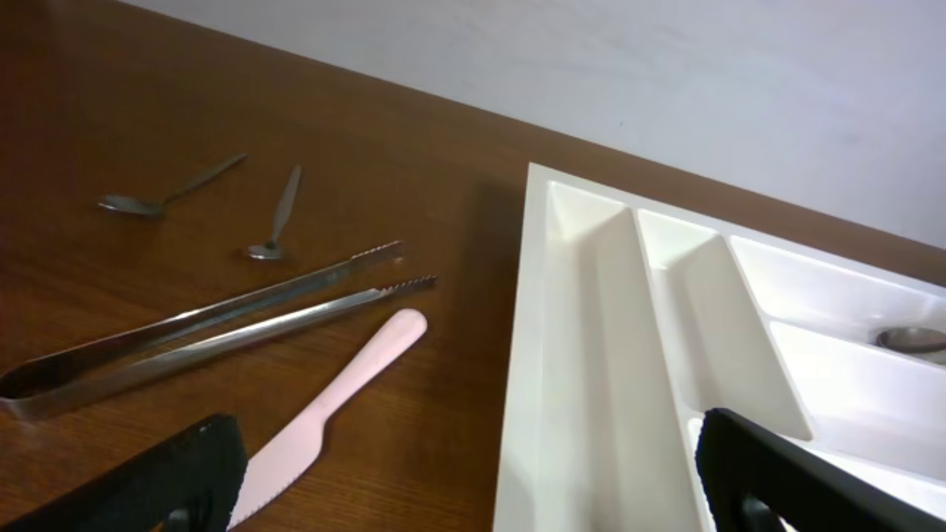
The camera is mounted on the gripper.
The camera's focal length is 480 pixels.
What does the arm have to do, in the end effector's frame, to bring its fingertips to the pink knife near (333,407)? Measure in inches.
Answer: Left: 2.9 in; down: 4.0 in; forward: 4.7 in.
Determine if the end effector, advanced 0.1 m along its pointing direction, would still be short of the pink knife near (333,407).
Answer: Yes.
